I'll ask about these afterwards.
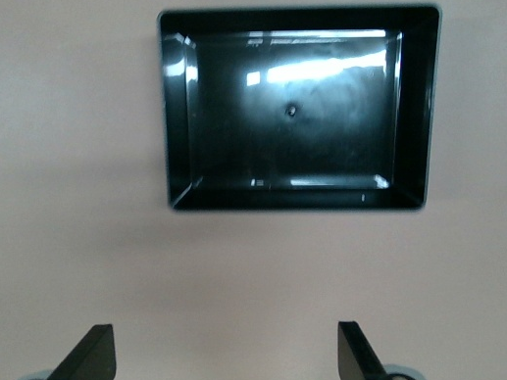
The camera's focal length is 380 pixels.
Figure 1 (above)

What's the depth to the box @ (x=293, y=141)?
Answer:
approx. 55.8 centimeters
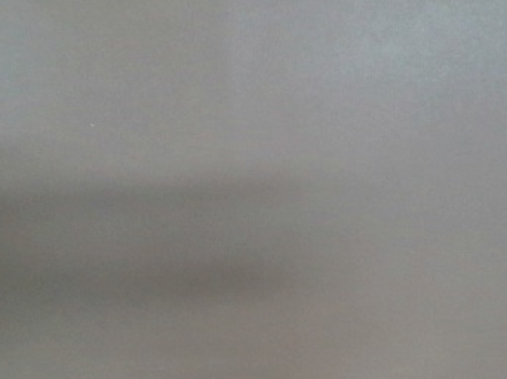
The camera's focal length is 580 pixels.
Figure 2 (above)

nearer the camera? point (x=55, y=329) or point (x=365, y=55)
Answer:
point (x=365, y=55)
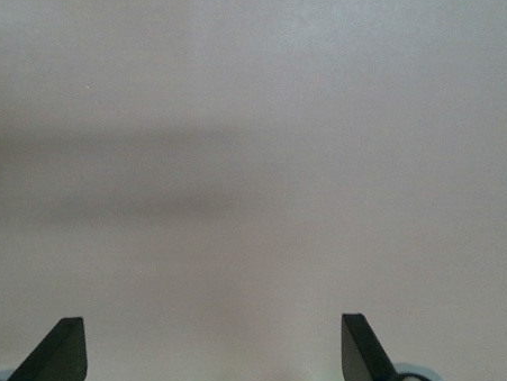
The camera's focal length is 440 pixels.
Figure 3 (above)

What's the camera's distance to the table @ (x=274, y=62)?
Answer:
approx. 59.3 centimeters
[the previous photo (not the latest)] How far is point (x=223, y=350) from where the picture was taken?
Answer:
approx. 67.1 centimeters
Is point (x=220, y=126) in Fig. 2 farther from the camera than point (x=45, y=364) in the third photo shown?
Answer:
yes
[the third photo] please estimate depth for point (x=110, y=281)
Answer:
approx. 70.0 centimeters
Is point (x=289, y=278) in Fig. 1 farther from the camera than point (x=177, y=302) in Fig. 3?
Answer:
no
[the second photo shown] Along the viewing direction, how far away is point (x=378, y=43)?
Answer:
approx. 59.0 centimeters
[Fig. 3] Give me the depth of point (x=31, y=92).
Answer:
approx. 61.7 centimeters
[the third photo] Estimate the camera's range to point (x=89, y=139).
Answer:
approx. 63.4 centimeters
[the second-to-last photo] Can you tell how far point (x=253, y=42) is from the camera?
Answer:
approx. 60.8 centimeters
